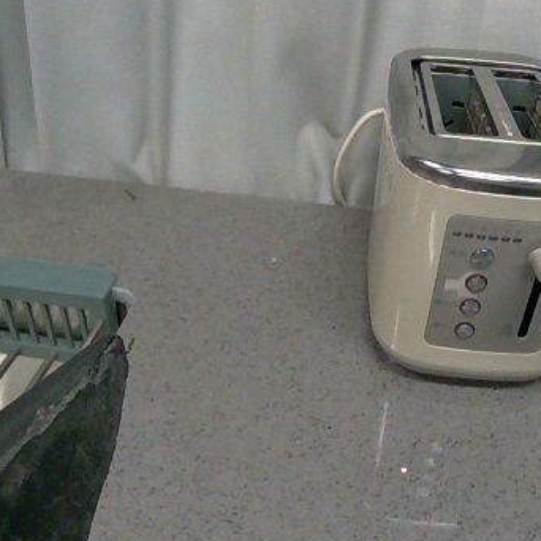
The side of the gripper that the toaster at (505, 176) is on is the right.
The along-axis distance from the fingertips to the toaster at (505, 176) works out to 26.4 centimetres.
